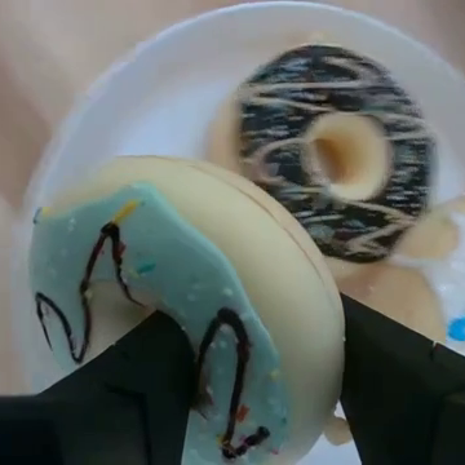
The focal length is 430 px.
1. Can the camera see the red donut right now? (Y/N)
N
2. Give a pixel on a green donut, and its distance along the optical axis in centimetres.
column 191, row 297, 7.9 centimetres
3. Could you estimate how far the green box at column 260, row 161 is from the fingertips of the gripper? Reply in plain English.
I don't see the green box anywhere in the frame.
